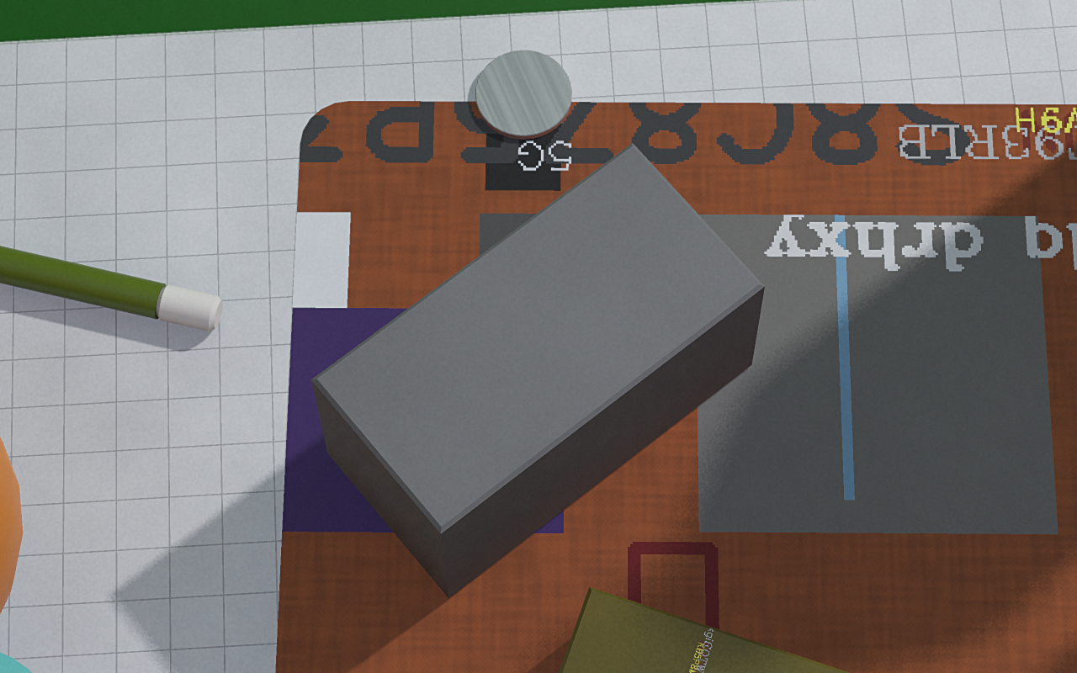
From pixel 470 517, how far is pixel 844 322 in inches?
4.40

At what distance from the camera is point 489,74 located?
67.1cm

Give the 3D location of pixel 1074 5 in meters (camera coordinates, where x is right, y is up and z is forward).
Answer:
(0.129, 0.080, 0.680)

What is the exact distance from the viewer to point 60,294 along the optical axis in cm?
64.7

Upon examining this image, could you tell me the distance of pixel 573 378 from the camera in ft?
1.947

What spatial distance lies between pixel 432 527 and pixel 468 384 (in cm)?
3.1

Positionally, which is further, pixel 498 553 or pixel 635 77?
pixel 635 77

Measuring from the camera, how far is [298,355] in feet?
2.119

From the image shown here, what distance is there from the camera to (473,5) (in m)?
1.170

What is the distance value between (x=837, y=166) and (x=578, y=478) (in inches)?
4.10

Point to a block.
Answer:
(539, 368)

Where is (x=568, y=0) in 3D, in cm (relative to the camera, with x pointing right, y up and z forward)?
(1.2, 13.9, 117.1)

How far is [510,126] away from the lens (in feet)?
2.184

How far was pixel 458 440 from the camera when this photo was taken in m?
0.588

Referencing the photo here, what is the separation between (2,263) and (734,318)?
170 mm

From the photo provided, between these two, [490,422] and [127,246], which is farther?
[127,246]

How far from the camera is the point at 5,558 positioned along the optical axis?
1.910 ft
